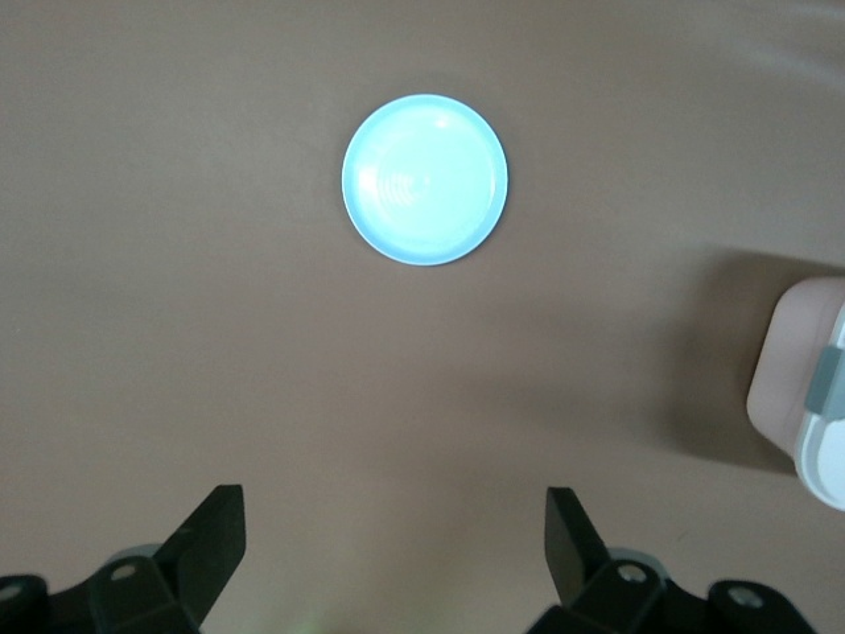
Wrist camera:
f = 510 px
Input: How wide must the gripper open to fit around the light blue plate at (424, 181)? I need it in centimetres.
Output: 18.3 cm
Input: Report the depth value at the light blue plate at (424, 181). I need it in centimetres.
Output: 58.1 cm
